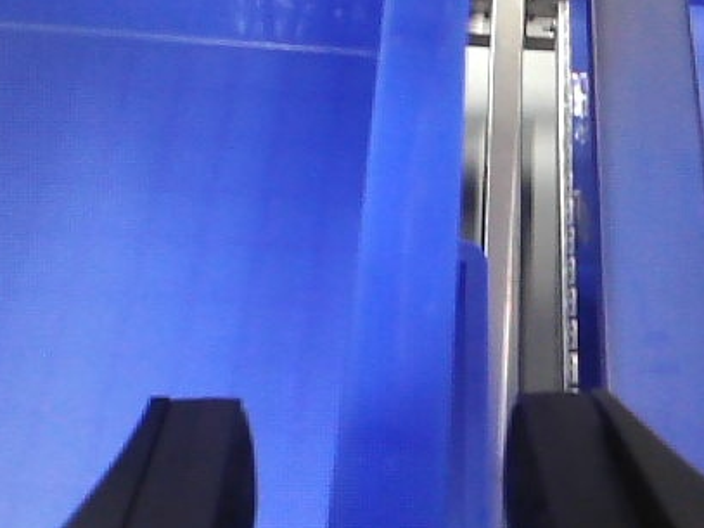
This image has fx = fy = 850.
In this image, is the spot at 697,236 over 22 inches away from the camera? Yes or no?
No
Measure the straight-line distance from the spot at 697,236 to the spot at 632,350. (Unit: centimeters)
Roughly 5.0 centimeters
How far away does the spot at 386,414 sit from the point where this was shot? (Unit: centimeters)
Roughly 15.7 centimeters
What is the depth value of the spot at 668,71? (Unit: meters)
Roughly 0.321 meters
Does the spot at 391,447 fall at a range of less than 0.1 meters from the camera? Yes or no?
No
